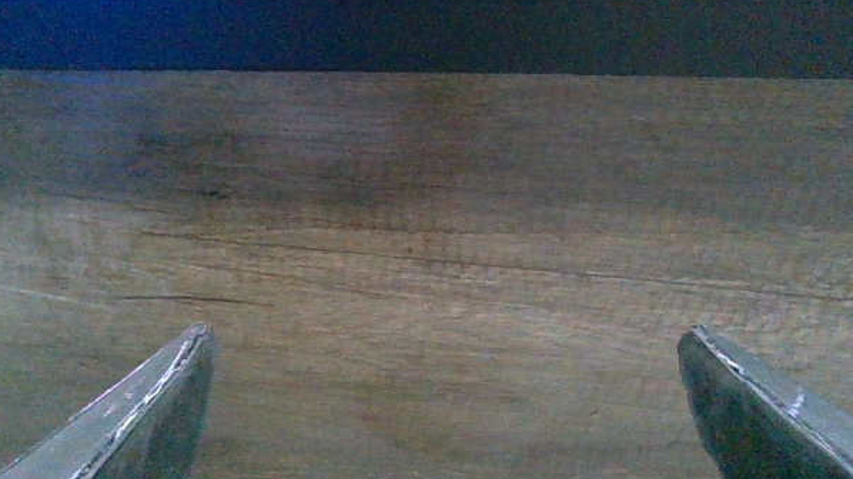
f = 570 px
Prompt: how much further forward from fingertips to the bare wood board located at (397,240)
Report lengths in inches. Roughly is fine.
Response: Estimated 4 inches.

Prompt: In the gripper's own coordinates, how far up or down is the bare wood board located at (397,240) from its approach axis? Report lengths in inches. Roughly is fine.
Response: Move 2 inches down.

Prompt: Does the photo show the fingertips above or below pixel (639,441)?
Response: The fingertips appear above pixel (639,441) in the photo.

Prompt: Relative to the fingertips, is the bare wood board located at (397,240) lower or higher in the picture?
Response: The bare wood board located at (397,240) is higher in the picture.

